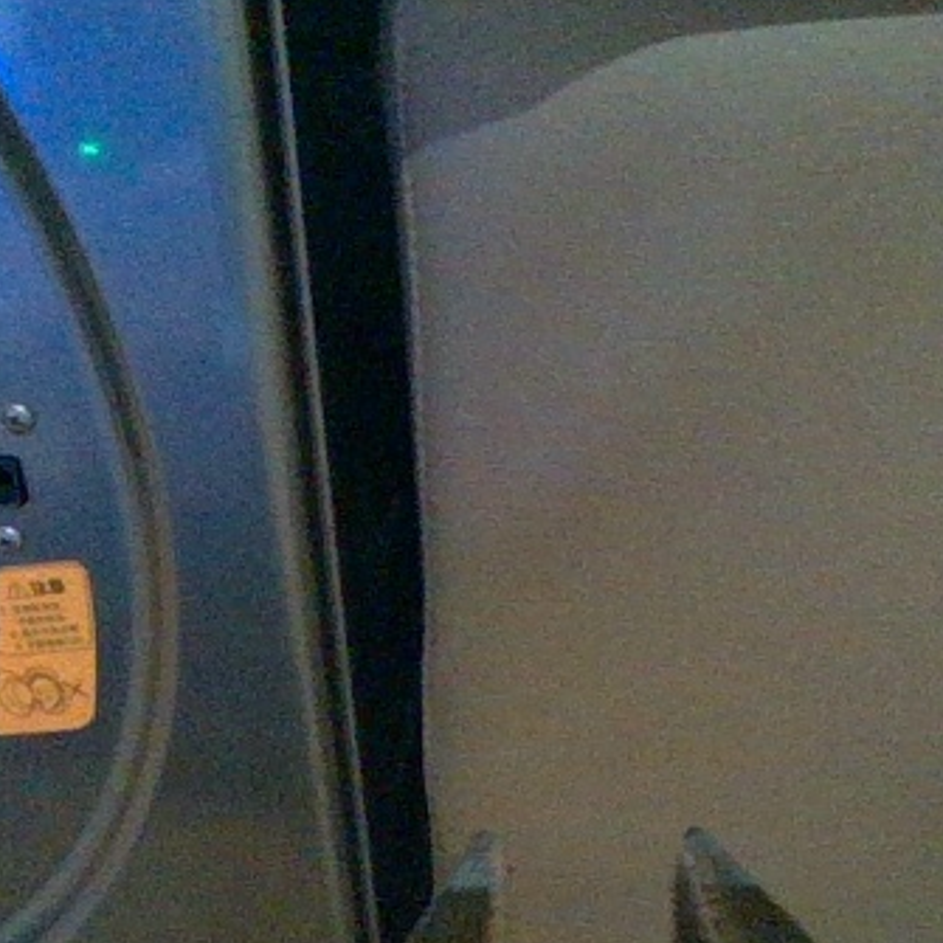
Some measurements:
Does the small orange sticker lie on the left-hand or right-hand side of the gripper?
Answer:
left
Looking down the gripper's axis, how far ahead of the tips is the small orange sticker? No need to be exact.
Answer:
approx. 217 mm
